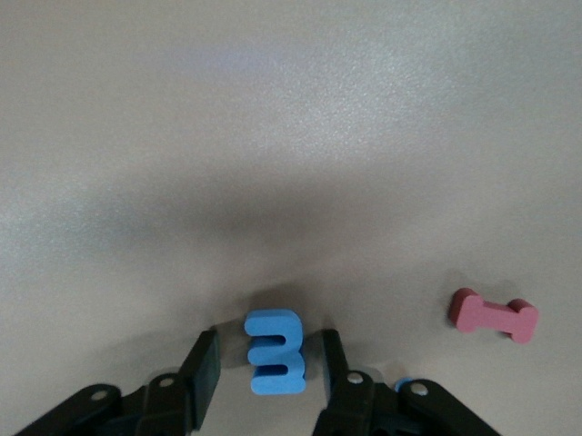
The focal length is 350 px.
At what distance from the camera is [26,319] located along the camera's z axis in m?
0.16

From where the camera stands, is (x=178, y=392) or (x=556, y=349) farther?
(x=556, y=349)

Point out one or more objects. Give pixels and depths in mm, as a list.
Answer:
- pink letter (492, 315): 144 mm
- blue letter (275, 353): 149 mm

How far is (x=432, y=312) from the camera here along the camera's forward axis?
15.3 cm

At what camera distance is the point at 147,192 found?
0.477ft

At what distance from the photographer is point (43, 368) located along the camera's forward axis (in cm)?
16.2

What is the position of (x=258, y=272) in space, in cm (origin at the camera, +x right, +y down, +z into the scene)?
(-1.5, 2.3, 15.1)

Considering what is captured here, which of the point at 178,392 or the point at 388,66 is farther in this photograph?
the point at 388,66

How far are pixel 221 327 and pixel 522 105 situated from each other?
0.506 feet

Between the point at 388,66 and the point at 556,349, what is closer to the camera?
the point at 388,66

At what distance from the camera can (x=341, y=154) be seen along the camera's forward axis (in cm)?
14.1

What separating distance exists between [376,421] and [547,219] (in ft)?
0.36

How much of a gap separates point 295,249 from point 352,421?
0.07m

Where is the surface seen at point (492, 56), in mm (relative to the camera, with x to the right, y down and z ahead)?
(76, -62, 133)

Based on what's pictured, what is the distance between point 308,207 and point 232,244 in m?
0.04

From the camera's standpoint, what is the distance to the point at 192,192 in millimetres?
145

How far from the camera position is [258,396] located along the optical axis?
163 millimetres

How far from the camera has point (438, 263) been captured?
0.15 m
